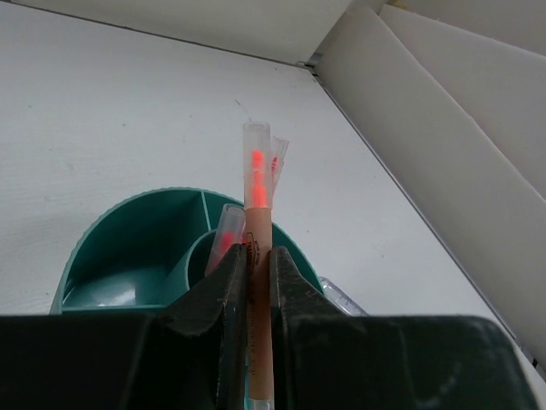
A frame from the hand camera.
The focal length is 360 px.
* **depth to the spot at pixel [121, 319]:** 3.4 centimetres
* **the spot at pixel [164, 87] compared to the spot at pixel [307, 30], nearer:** the spot at pixel [164, 87]
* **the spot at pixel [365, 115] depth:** 72.7 centimetres
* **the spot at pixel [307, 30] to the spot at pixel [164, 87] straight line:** 35.7 centimetres
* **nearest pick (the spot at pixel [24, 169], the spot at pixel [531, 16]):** the spot at pixel [24, 169]
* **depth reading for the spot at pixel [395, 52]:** 67.5 centimetres
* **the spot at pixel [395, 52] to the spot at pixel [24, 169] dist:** 64.4 centimetres
